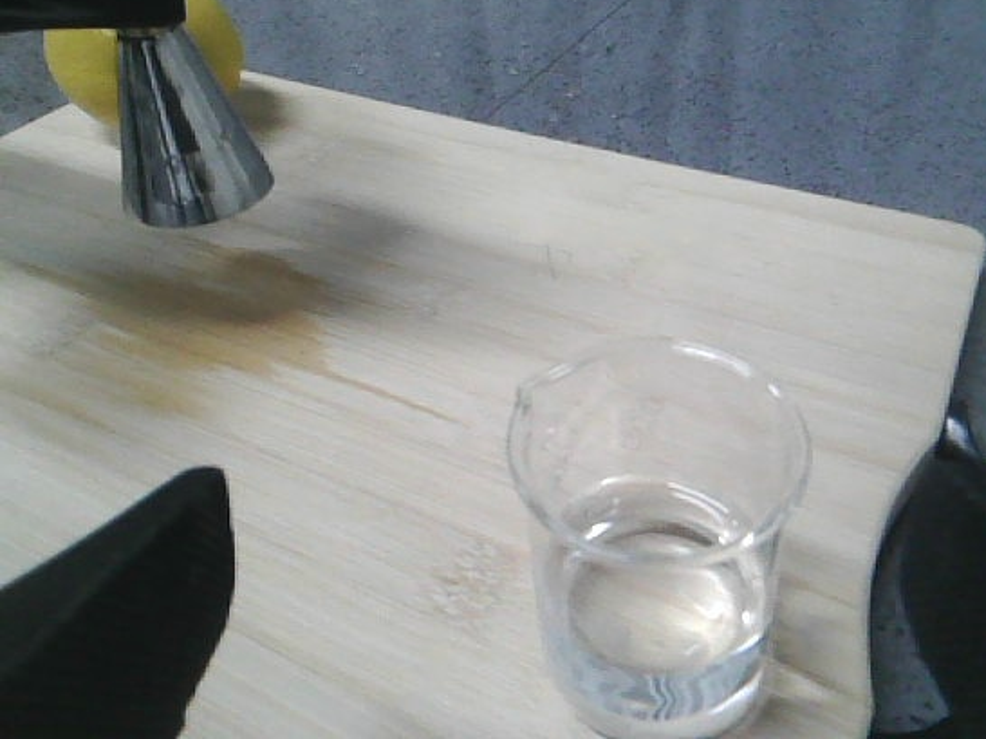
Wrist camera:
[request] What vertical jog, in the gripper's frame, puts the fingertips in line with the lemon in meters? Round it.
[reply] 0.04 m up.
